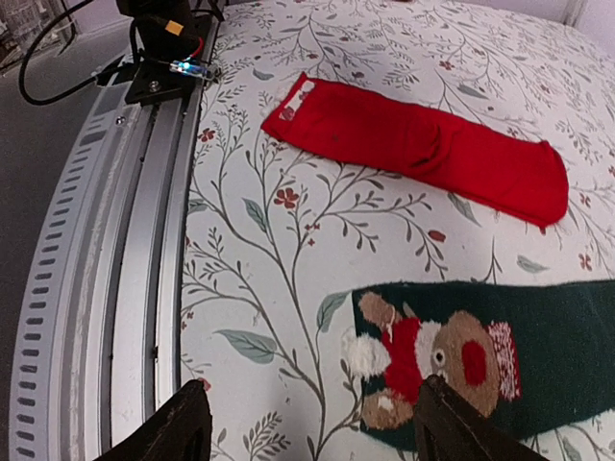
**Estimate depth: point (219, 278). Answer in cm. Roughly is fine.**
18

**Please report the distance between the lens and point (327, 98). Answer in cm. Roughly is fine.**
24

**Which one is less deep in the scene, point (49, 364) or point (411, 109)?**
point (49, 364)

